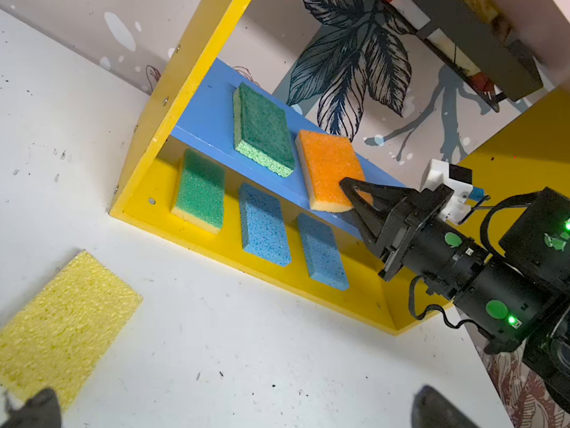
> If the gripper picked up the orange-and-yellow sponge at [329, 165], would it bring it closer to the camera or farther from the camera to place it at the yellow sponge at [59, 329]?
Closer.
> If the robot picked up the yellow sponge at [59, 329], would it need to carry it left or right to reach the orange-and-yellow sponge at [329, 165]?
Right.
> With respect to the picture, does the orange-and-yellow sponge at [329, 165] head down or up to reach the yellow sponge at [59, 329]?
Down.
